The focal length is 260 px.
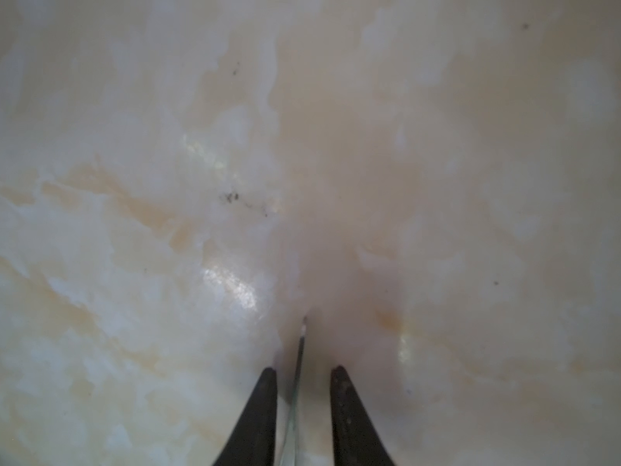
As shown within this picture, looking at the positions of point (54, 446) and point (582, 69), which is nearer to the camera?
point (582, 69)

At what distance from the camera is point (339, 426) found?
7.5cm

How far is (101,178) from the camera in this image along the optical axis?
0.296ft

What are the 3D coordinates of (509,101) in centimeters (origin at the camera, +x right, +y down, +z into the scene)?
(5.9, -3.6, 7.9)

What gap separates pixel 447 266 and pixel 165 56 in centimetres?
11.2

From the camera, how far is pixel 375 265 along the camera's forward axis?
0.090 meters

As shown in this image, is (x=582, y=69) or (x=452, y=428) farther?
(x=452, y=428)

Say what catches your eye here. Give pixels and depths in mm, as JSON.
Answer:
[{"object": "thin tweezers", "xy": [299, 359], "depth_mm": 97}]

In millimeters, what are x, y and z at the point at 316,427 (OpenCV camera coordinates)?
(2, 71, 102)

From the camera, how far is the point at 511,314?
0.295ft

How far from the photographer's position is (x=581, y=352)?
0.298ft

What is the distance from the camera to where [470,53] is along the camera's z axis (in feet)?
0.255

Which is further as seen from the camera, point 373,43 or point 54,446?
point 54,446

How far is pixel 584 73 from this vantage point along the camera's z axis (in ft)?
0.252

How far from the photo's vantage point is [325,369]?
0.320ft

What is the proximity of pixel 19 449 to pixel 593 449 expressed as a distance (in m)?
0.236

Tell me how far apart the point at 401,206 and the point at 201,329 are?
0.274 ft

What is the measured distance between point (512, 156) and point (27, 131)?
163 mm
